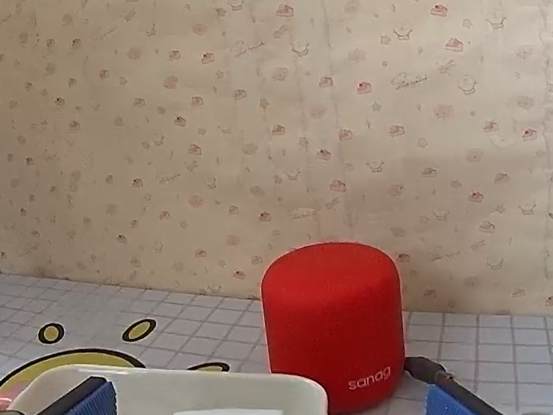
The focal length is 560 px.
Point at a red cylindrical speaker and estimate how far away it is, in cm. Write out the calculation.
Location: (329, 299)
Edge pixels: (266, 335), (402, 321)
Span in the image = sqrt((402 - 266)^2 + (335 - 321)^2) = 137 px
Actual span ≈ 7.3 cm
Distance from the camera = focal length * actual span / span in the image = 560 * 7.3 / 137 = 29.8 cm
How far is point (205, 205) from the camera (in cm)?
42.3
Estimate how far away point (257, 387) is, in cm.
26.6
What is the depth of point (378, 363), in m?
0.288
